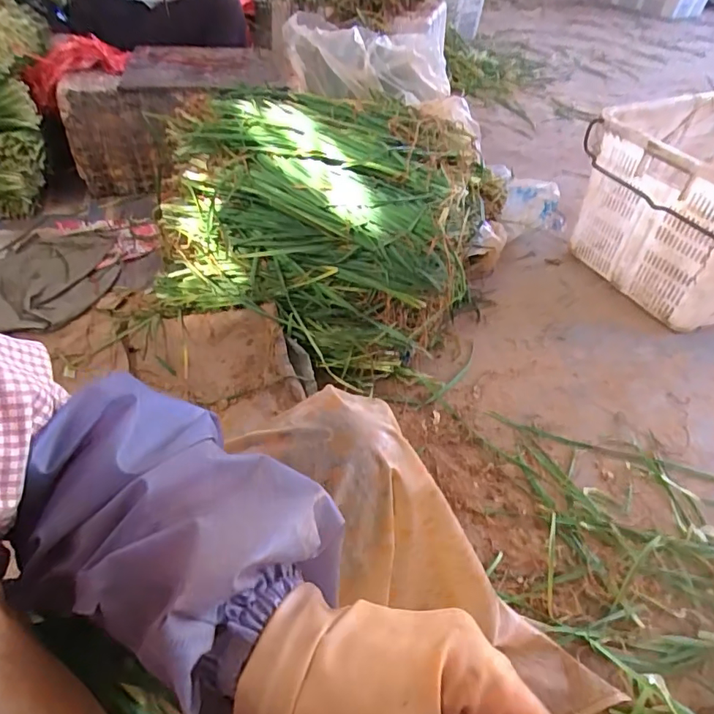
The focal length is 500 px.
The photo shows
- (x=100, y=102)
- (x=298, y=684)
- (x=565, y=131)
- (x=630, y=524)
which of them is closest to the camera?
(x=298, y=684)

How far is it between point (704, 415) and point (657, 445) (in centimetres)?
14.1

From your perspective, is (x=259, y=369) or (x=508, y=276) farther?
(x=508, y=276)

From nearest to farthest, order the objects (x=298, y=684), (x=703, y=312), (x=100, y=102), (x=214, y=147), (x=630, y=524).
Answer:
1. (x=298, y=684)
2. (x=630, y=524)
3. (x=214, y=147)
4. (x=703, y=312)
5. (x=100, y=102)

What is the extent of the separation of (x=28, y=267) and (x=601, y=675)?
1.34m

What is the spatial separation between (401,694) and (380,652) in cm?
1.7

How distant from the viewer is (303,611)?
0.22 meters

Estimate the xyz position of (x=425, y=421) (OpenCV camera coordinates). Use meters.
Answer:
(0.126, 0.118, 0.915)

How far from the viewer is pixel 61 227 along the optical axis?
1301mm

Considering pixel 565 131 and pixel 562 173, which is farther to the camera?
pixel 565 131

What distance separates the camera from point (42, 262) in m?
1.16

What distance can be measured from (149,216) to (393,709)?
1.35 meters

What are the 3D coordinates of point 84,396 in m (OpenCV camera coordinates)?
(-0.160, 0.023, 0.291)

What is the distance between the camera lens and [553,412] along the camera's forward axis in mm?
955

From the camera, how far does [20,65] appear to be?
1.22 metres

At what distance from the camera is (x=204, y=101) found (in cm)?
90.7

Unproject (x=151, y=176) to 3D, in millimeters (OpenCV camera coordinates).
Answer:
(-572, -502, 1380)

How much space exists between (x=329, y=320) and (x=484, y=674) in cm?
77.3

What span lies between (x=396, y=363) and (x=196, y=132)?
1.794 feet

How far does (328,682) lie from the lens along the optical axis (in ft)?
0.64

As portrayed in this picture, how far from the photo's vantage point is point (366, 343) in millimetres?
907

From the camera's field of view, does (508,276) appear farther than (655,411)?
Yes

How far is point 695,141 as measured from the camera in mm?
1365
